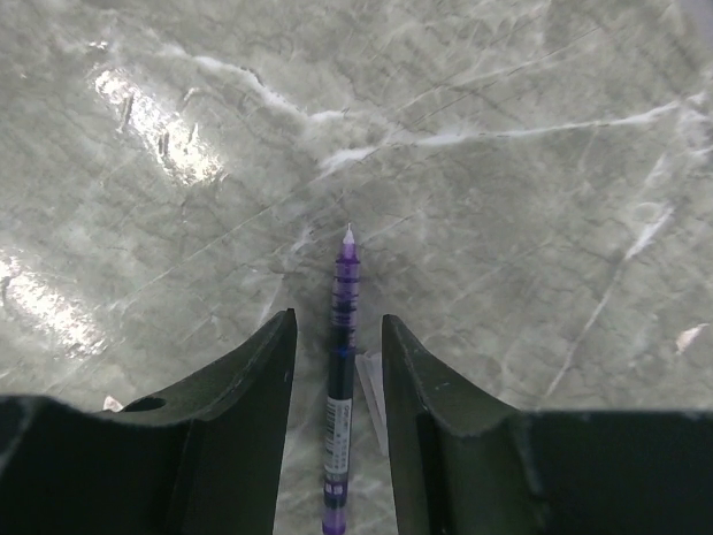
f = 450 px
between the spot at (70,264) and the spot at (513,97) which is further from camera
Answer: spot at (513,97)
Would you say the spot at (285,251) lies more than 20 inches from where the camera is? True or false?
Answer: false
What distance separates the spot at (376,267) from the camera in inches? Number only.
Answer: 6.8
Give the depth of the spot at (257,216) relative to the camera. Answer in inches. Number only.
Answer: 6.3
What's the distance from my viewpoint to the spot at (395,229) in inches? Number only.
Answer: 6.8
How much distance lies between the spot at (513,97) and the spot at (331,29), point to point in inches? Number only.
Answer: 3.0
